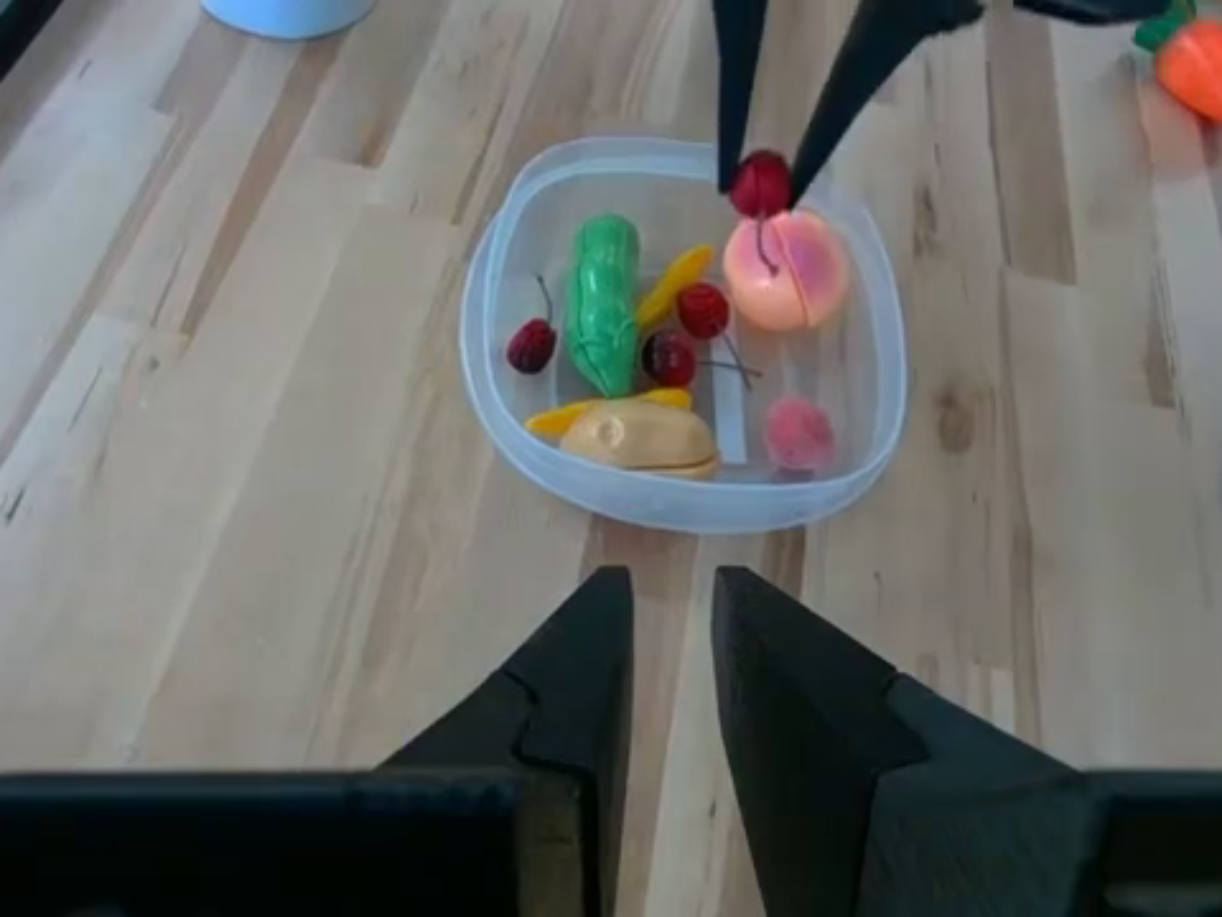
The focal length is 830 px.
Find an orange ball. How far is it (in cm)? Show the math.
Pixel: (790, 278)
Edge pixels: (728, 282), (846, 261)
Span in the image = sqrt((846 - 728)^2 + (282 - 261)^2) = 120 px
True span ≈ 5.0 cm
Distance from the camera = focal length * true span / span in the image = 830 * 5.0 / 120 = 34.6 cm
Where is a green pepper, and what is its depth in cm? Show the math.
Pixel: (602, 334)
Edge pixels: (569, 301), (633, 308)
Span in the image = sqrt((633 - 569)^2 + (308 - 301)^2) = 64 px
True span ≈ 2.6 cm
Distance from the camera = focal length * true span / span in the image = 830 * 2.6 / 64 = 33.7 cm
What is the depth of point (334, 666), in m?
0.29
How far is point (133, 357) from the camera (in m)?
0.33
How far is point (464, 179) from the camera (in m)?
0.39
